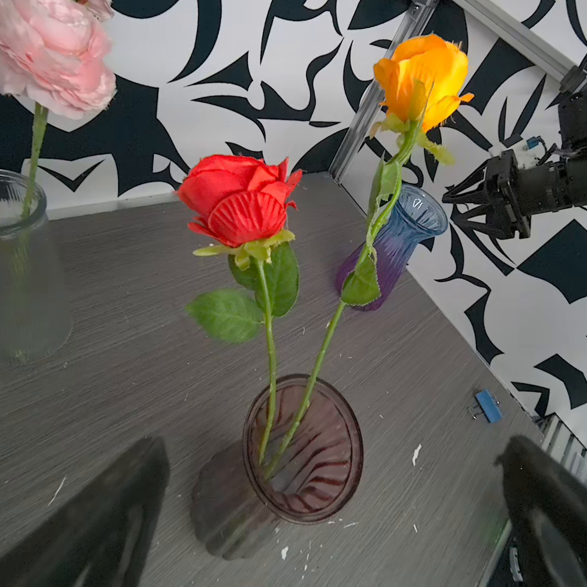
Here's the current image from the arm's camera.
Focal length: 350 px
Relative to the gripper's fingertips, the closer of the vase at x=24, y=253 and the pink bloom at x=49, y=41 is the pink bloom.
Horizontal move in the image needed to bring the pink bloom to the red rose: right.
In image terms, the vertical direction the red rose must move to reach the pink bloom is up.
